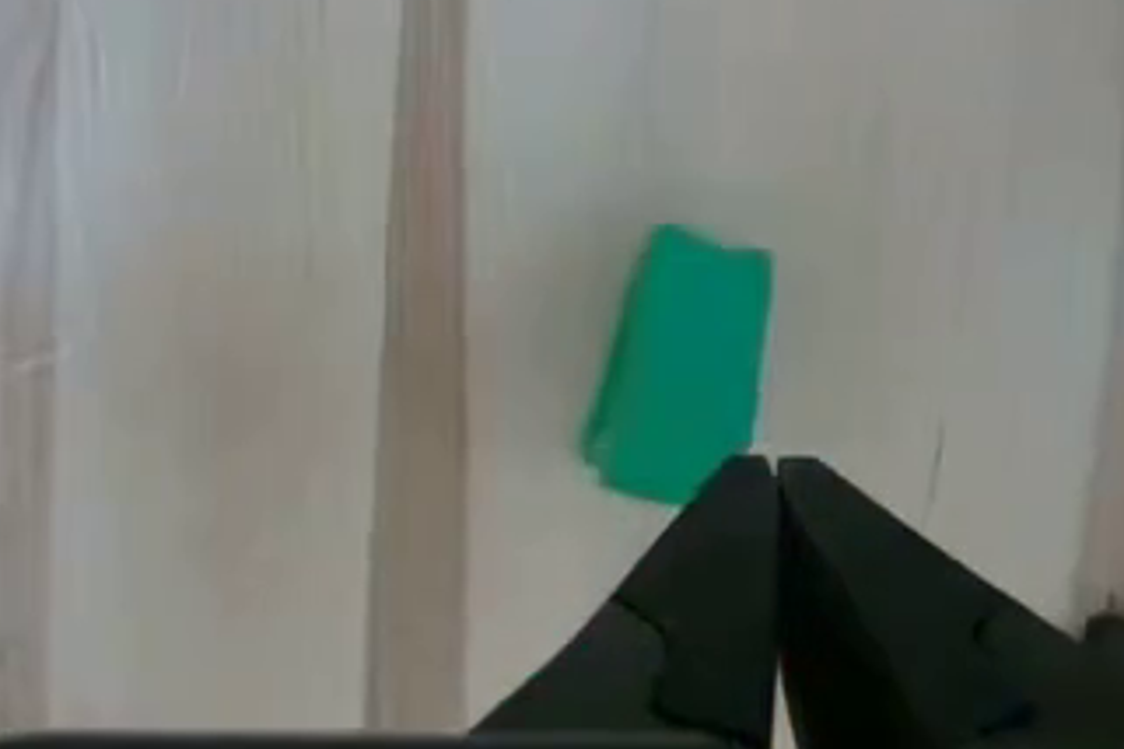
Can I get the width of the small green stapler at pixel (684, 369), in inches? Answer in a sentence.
The breadth of the small green stapler at pixel (684, 369) is about 0.9 in.
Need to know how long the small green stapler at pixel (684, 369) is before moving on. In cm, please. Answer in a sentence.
The overall length of the small green stapler at pixel (684, 369) works out to 3.8 cm.
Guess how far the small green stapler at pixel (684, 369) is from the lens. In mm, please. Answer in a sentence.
The small green stapler at pixel (684, 369) lies at roughly 162 mm from the camera.
